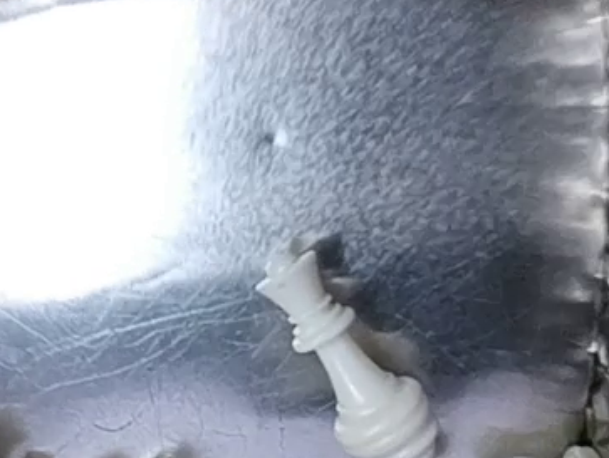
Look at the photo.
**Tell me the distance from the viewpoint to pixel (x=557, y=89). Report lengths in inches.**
3.9 inches

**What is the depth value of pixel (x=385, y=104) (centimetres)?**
10.3 centimetres

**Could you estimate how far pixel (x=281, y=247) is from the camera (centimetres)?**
11.0 centimetres

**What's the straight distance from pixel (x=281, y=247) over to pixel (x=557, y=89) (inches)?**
2.4 inches

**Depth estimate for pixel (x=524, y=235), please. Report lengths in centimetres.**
10.7 centimetres

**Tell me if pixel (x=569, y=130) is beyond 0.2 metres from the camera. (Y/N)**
N

